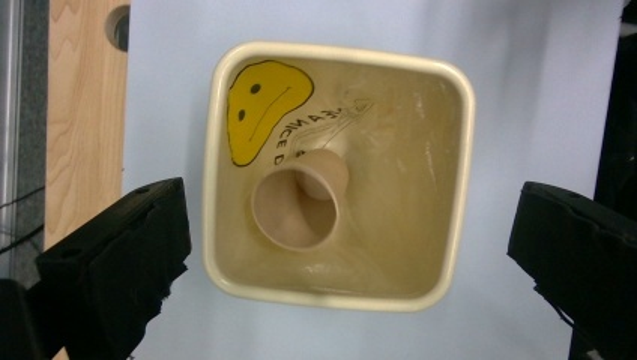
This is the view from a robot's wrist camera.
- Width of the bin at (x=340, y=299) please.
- 15.7 cm
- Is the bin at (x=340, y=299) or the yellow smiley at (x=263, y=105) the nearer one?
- Should be the bin.
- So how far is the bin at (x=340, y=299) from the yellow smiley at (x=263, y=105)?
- Estimated: 14.4 cm.
